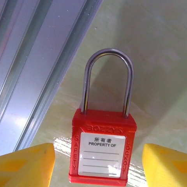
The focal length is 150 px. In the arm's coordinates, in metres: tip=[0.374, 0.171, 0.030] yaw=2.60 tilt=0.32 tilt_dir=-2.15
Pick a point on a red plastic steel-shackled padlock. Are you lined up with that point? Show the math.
Red plastic steel-shackled padlock: at (104, 144)
Going straight down, the gripper lands at: (98, 141)
Gap right in the picture ≈ 0.004 m
Gap up in the picture ≈ 0.000 m
Picture right, in the arm's axes = (cos(yaw), sin(yaw)) = (cos(2.60), sin(2.60)) = (-0.857, 0.516)
Picture up, in the arm's axes = (-sin(yaw), cos(yaw)) = (-0.516, -0.857)
Move = gap right × picture right + gap up × picture up = 0.004 × (-0.857, 0.516) + 0.000 × (-0.516, -0.857) = (-0.003, 0.002) m
Goal = tip + move = (0.374, 0.171) + (-0.003, 0.002) = (0.371, 0.173) m
Distance to move = √((-0.003)² + 0.002²) = 0.004 m
Lined up (within 0.02 m)? 0.004 < 0.02, so yes
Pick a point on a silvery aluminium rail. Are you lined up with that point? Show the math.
Silvery aluminium rail: at (22, 78)
Going straight down, the gripper lands at: (98, 141)
Gap right in the picture ≈ -0.059 m
Gap up in the picture ≈ 0.037 m
Picture right, in the arm's axes = (cos(yaw), sin(yaw)) = (cos(2.60), sin(2.60)) = (-0.857, 0.516)
Picture up, in the arm's axes = (-sin(yaw), cos(yaw)) = (-0.516, -0.857)
Move = gap right × picture right + gap up × picture up = -0.059 × (-0.857, 0.516) + 0.037 × (-0.516, -0.857) = (0.031, -0.062) m
Goal = tip + move = (0.374, 0.171) + (0.031, -0.062) = (0.405, 0.109) m
Distance to move = √(0.031² + (-0.062)²) = 0.069 m
Lined up (within 0.02 m)? 0.069 ≥ 0.02, so no
